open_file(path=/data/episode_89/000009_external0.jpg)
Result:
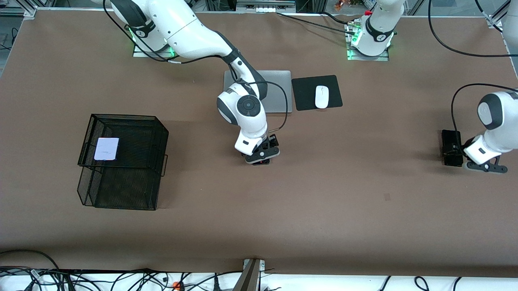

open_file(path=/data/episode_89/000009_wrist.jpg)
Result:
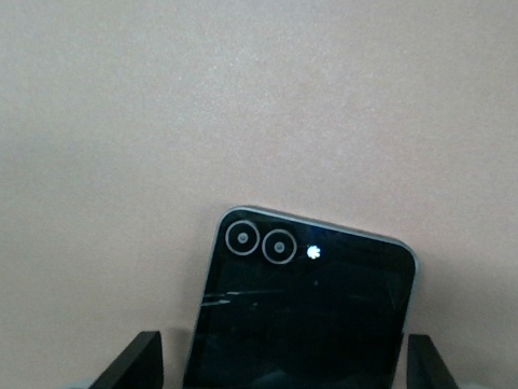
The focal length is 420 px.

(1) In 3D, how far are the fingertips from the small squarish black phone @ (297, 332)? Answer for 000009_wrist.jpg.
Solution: Looks like 14 mm.
